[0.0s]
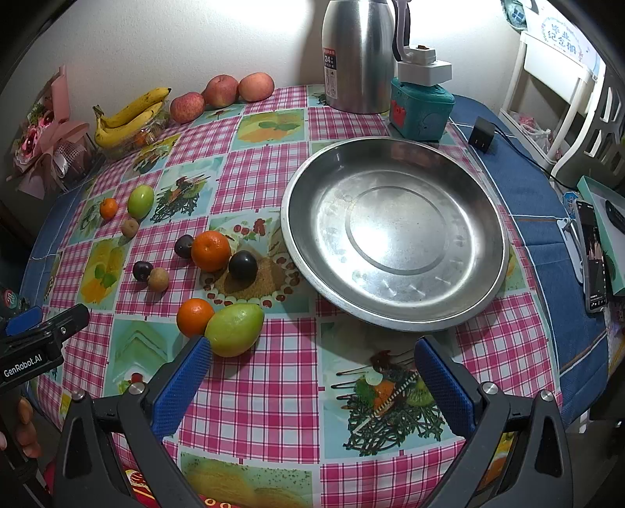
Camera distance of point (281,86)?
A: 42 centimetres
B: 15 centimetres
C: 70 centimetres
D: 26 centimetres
A: 42 centimetres
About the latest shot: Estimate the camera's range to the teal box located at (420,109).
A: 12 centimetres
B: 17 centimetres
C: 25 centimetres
C: 25 centimetres
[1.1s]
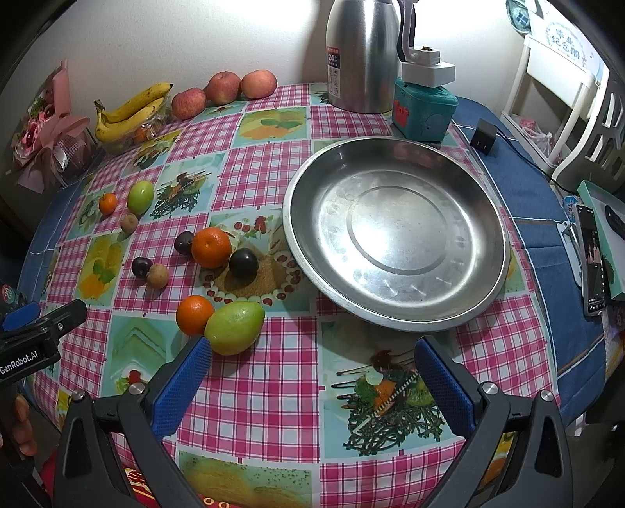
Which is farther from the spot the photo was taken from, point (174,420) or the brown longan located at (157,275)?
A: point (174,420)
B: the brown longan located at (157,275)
B: the brown longan located at (157,275)
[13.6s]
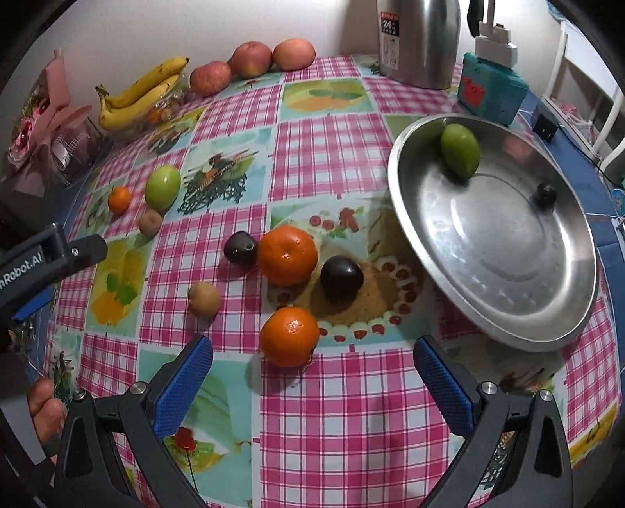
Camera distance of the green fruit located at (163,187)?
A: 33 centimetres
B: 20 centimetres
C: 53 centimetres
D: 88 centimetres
B: 20 centimetres
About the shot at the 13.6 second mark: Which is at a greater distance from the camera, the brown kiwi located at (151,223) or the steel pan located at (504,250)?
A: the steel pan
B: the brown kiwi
B: the brown kiwi
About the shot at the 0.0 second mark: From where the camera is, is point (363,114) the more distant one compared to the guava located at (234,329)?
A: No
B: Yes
B: Yes
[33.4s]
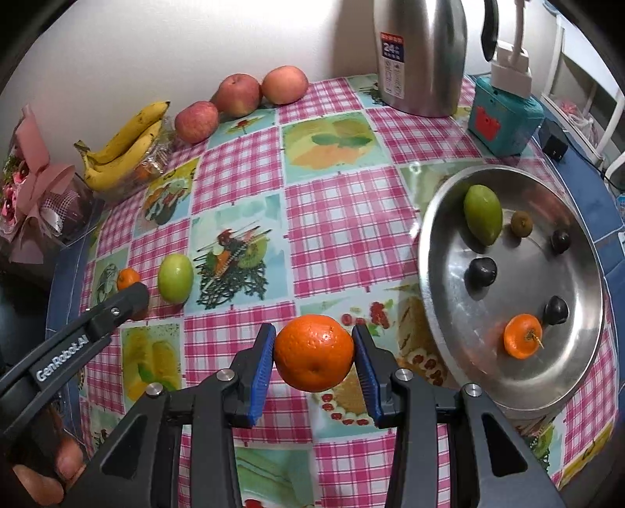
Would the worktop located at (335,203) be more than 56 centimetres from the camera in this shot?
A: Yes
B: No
B: No
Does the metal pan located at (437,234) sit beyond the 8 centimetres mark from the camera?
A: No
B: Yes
B: Yes
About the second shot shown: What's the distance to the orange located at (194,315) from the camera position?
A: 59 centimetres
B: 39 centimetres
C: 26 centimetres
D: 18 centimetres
D: 18 centimetres
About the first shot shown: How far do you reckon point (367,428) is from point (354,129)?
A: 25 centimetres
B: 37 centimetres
B: 37 centimetres
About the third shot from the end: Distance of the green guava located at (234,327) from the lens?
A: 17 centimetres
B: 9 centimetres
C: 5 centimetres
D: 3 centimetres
A: 17 centimetres
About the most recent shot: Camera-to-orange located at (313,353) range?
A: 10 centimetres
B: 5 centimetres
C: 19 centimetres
A: 10 centimetres
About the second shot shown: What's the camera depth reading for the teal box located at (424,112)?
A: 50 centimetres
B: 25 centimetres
B: 25 centimetres
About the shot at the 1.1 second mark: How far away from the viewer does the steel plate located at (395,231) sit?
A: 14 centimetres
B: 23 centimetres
B: 23 centimetres
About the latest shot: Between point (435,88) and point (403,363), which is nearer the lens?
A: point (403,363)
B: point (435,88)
A: point (403,363)
